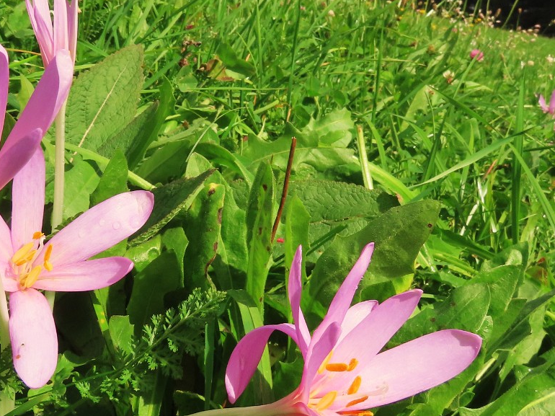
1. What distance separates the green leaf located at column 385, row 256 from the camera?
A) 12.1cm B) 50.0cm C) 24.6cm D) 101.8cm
C)
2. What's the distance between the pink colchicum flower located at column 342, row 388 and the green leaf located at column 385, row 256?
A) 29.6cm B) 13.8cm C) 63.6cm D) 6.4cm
D)
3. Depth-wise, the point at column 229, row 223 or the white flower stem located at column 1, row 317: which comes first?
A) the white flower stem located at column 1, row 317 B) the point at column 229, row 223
A)
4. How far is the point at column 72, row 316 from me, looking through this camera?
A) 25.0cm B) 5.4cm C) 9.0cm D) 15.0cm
A)
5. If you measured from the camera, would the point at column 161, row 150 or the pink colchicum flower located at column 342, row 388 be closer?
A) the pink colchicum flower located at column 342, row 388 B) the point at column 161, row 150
A)
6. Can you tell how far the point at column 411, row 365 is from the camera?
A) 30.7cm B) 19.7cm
B)
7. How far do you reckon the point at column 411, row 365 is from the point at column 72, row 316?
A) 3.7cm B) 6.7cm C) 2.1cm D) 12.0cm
D)
